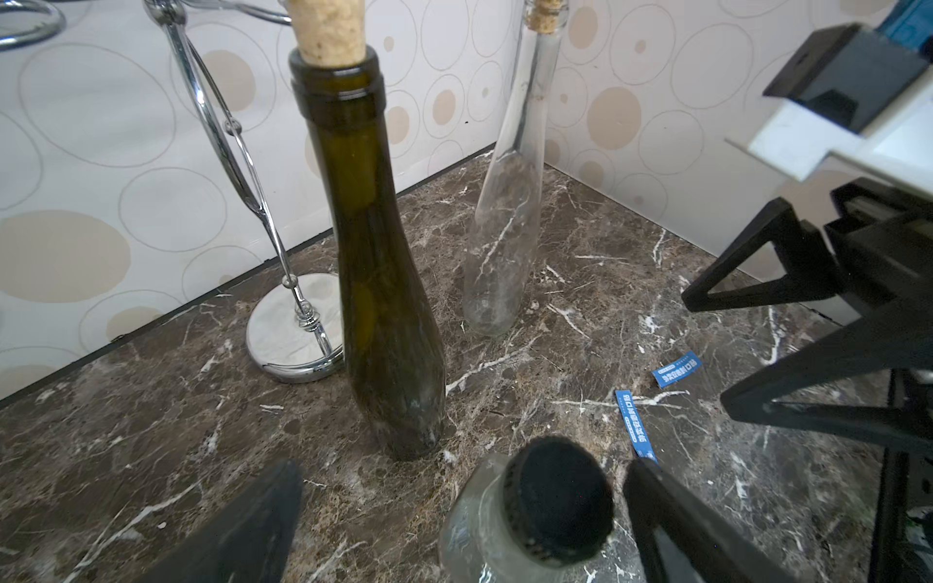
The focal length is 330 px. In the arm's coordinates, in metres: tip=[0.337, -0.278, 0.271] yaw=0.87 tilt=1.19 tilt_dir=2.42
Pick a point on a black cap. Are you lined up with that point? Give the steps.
Black cap: pixel (557, 497)
Spot straight below the gripper: (447, 556)
Gap right in the image ≈ 0.024 m
Gap up in the image ≈ -0.007 m, after correcting for the viewing angle (in raw pixels, the point is above the landing spot)
Image right, in the arm's axes = (cos(yaw), sin(yaw)) = (cos(0.87), sin(0.87)) = (0.645, 0.764)
Image up, in the arm's axes = (-sin(yaw), cos(yaw)) = (-0.764, 0.645)
Move = gap right × image right + gap up × image up = 0.024 × (0.645, 0.764) + (-0.007) × (-0.764, 0.645) = (0.021, 0.014) m
Goal = tip + move = (0.337, -0.278) + (0.021, 0.014) = (0.358, -0.264) m
Distance to move = √(0.021² + 0.014²) = 0.025 m
Lined up (within 0.02 m)? 0.025 ≥ 0.02, so no
